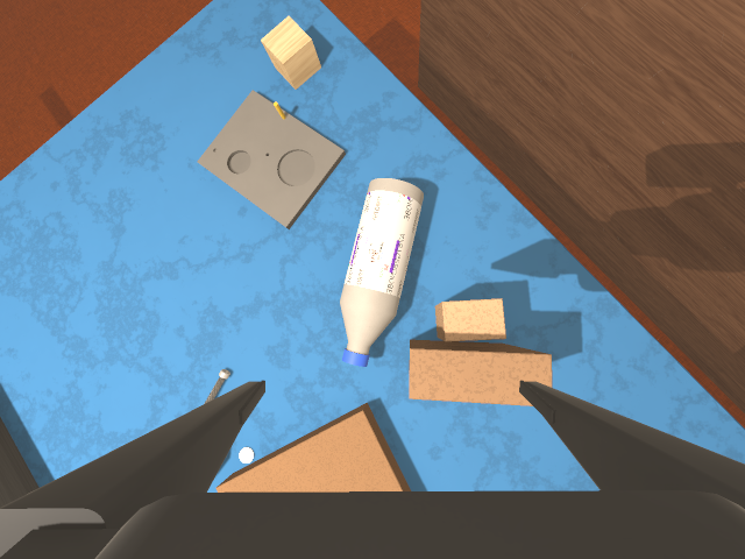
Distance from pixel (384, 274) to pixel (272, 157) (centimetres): 23.5
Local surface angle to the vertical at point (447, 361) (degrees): 90
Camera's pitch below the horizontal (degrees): 80
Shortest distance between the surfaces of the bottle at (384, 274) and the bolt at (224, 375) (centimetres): 15.5
